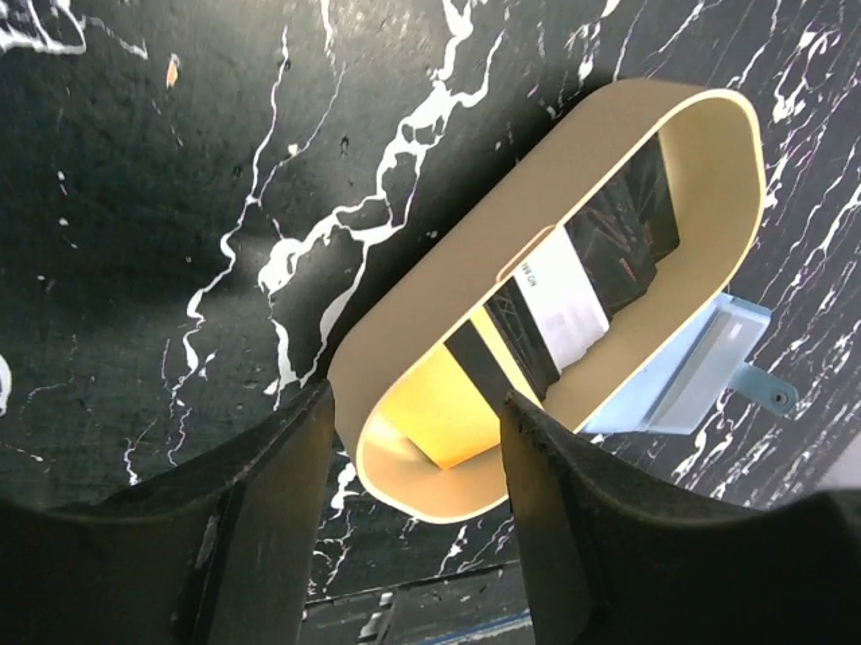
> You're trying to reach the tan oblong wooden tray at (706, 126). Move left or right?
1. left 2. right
2
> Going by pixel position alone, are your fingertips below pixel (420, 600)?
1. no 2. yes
1
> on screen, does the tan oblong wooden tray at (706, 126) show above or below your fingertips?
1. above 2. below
1
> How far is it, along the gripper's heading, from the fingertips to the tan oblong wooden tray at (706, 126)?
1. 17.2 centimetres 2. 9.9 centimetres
2
